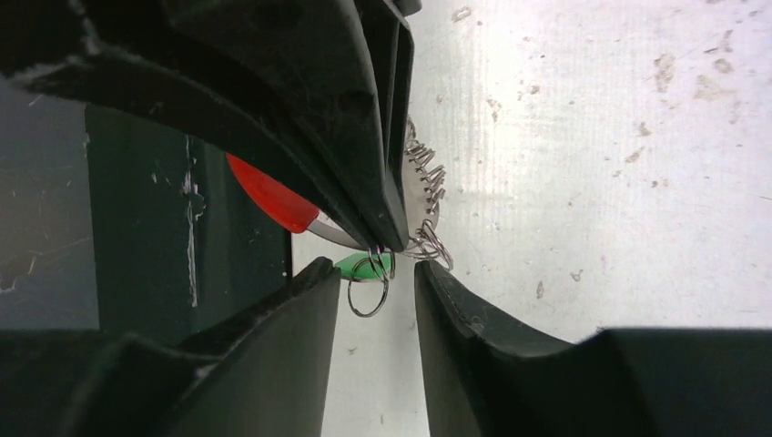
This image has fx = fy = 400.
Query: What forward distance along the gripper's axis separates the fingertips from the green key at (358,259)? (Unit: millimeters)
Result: 11 millimeters
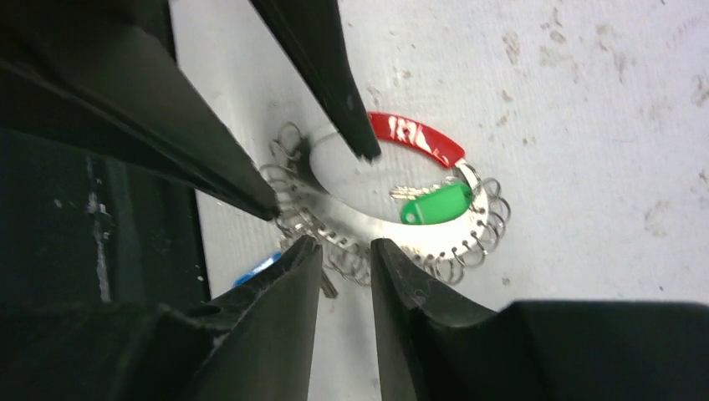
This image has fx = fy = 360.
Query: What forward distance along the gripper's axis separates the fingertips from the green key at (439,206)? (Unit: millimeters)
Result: 68 millimeters
